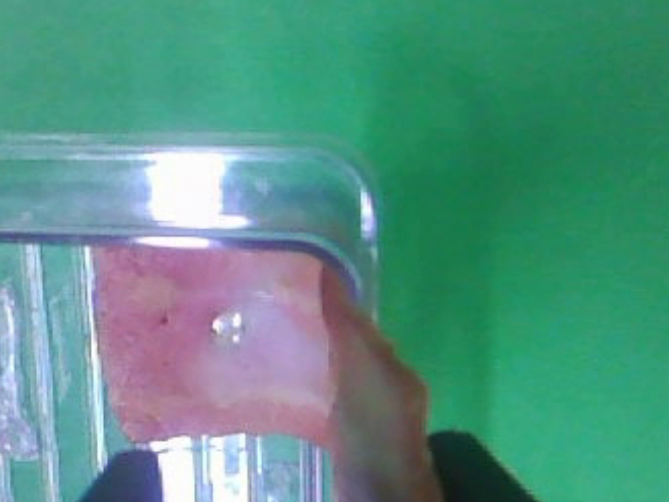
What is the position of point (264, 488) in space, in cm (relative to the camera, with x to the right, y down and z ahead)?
(-1.4, 4.7, 20.1)

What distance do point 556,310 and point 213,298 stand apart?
62 mm

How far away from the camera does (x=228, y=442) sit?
0.651 feet

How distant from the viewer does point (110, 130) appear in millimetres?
188

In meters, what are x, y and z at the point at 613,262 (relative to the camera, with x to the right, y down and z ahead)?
(0.048, 0.002, 0.181)

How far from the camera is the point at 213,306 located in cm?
18.7

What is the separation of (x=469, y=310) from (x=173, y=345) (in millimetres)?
56

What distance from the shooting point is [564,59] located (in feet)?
0.570

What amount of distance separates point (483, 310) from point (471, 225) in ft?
0.053

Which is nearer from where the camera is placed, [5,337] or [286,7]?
[286,7]

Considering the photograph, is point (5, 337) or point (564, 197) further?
point (5, 337)

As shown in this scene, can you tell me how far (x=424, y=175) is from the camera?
182mm

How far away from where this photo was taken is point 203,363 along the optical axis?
0.626 feet

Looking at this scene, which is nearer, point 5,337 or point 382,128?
point 382,128

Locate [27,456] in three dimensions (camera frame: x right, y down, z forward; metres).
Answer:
(-0.063, 0.042, 0.206)

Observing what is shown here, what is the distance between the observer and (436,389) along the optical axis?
0.192 meters

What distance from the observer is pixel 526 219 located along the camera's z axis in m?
0.182

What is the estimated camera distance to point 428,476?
10.9 cm

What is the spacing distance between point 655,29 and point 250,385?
0.309ft

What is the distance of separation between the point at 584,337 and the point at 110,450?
0.312ft
